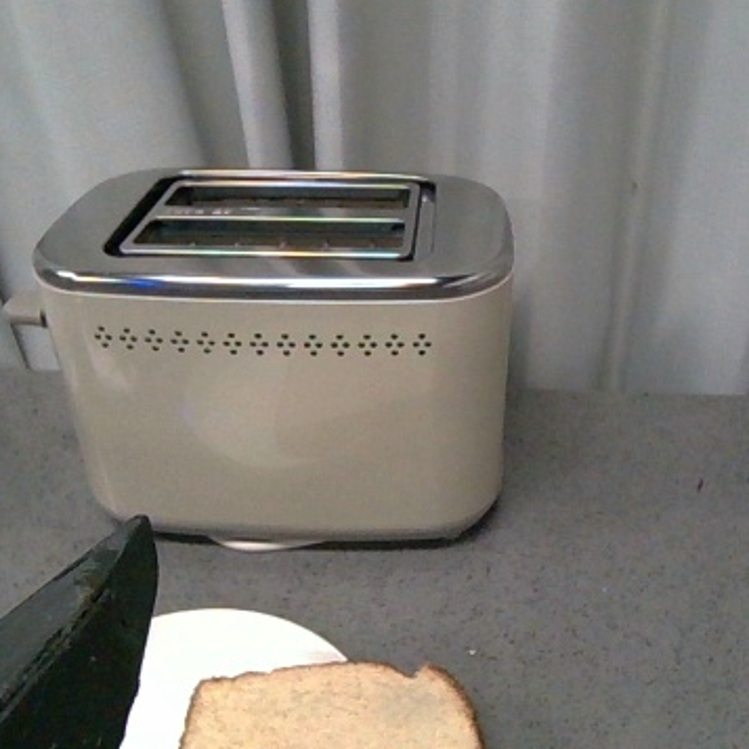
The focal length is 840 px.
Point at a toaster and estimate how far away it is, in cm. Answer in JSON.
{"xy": [280, 340], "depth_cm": 41.2}
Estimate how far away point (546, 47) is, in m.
0.529
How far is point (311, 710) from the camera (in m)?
0.376
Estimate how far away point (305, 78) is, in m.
0.578
